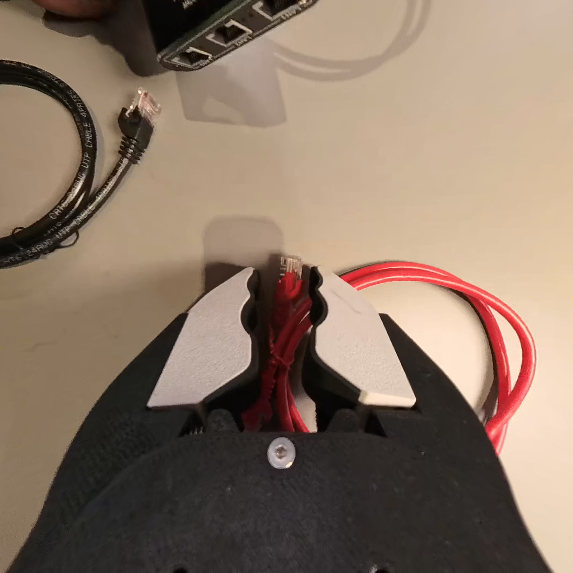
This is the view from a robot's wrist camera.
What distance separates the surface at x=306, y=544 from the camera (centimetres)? 3.9 cm
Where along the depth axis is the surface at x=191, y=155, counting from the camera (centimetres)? 14.8 cm
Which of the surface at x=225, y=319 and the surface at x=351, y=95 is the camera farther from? the surface at x=351, y=95
